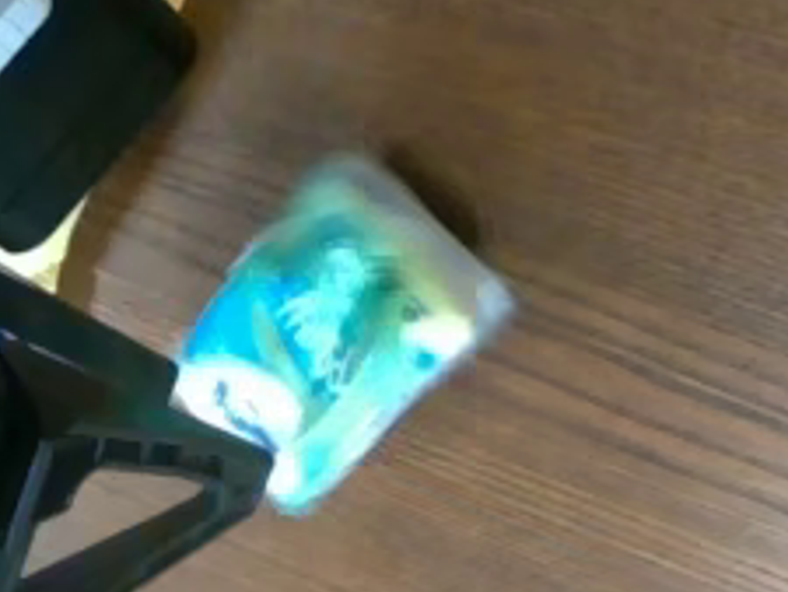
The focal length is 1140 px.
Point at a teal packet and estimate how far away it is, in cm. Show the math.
Pixel: (358, 303)
Edges: (247, 254), (405, 412)
Size in pixels = sqrt((405 - 247)**2 + (412 - 254)**2) = 223 px
True size ~ 5.2 cm
Distance from the camera = focal length * true size / size in pixels = 1140 * 5.2 / 223 = 26.6 cm
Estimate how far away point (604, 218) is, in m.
0.265
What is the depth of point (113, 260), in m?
0.306
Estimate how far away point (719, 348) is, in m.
0.263
